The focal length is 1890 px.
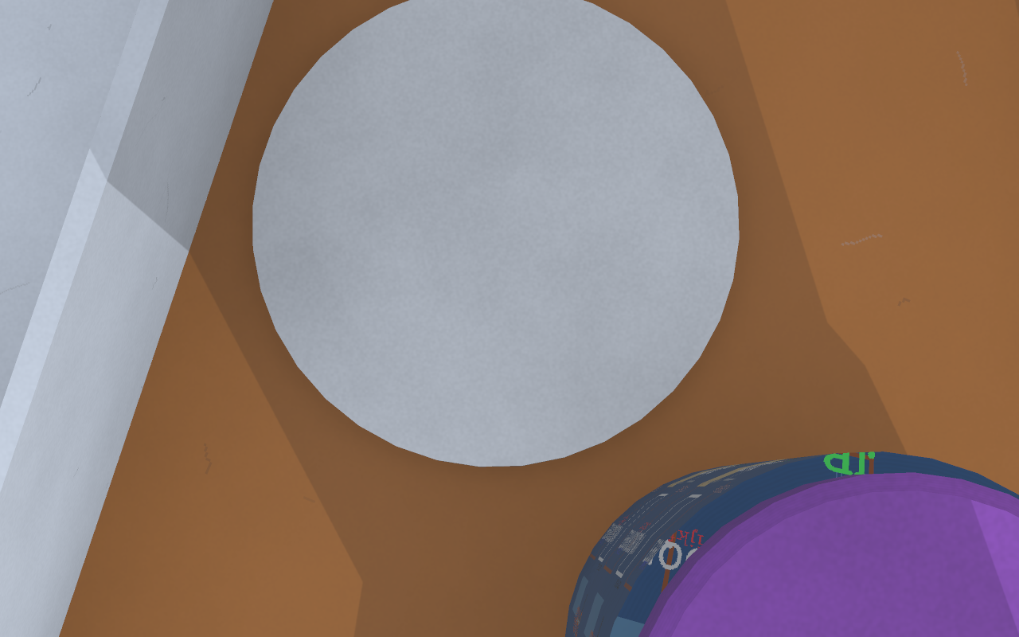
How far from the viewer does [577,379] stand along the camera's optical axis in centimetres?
35.5

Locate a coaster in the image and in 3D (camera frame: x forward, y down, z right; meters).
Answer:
[495, 228], at (0.358, -0.017, -0.003)

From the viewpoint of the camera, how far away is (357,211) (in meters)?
0.358

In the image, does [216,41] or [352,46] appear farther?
[352,46]

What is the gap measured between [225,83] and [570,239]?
0.231 feet

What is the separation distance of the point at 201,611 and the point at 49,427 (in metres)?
0.069

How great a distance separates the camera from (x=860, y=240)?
14.23 inches

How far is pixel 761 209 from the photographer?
362mm

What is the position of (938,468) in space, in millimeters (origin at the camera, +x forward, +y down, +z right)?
(227, 18, 52)

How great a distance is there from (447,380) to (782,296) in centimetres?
6.6

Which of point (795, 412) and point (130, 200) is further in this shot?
point (795, 412)

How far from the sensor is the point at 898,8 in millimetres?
365

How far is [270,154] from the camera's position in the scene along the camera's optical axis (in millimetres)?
359

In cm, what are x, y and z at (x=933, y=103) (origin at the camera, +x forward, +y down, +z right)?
(36.4, -4.1, 8.2)

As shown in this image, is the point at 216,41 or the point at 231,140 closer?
the point at 216,41

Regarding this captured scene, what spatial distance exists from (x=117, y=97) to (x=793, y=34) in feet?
0.458

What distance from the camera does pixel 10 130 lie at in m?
0.361

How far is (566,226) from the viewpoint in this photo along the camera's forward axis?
1.174 ft
